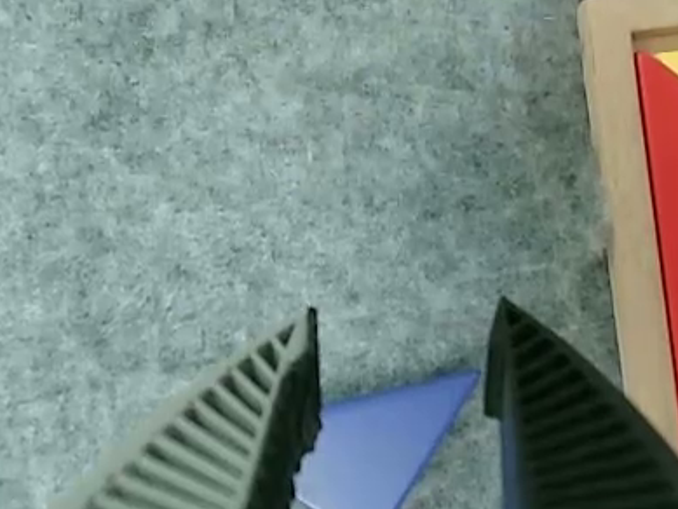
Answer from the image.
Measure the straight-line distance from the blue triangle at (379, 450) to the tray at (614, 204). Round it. About 8 centimetres.
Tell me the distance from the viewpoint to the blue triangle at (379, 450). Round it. About 18 centimetres.
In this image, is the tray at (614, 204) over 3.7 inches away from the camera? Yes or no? Yes.
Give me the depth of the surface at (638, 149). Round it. About 17 centimetres.
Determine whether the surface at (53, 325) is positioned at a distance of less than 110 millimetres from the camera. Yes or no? No.
